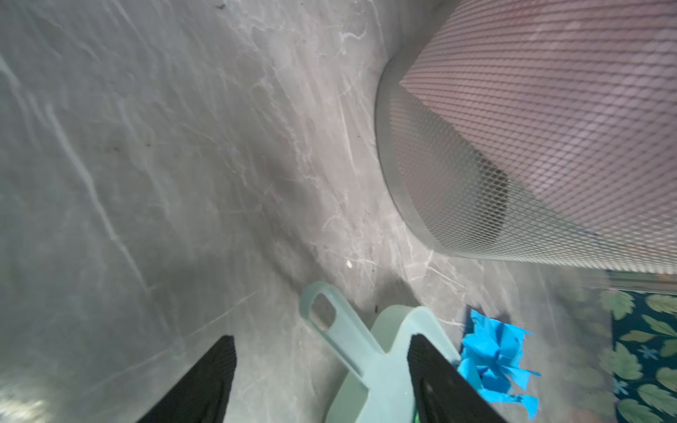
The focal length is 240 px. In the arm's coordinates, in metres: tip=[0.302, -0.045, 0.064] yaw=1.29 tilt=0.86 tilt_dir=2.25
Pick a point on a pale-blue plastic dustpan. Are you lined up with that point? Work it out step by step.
Pale-blue plastic dustpan: pixel (374, 397)
Going straight down, the gripper lands at: (271, 324)
Offset right in the picture ≈ 0.059 m
Offset up in the picture ≈ -0.042 m
Picture right, in the arm's axes = (cos(yaw), sin(yaw)) = (cos(1.29), sin(1.29)) = (0.277, 0.961)
Picture up, in the arm's axes = (-sin(yaw), cos(yaw)) = (-0.961, 0.277)
Move = offset right · picture right + offset up · picture up = 0.059 · (0.277, 0.961) + (-0.042) · (-0.961, 0.277) = (0.057, 0.045) m
New position = tip + move = (0.302, -0.045) + (0.057, 0.045) = (0.359, 0.000) m
Length of the move = √(0.057² + 0.045²) = 0.073 m
Lined up (within 0.02 m)? 0.073 ≥ 0.02, so no
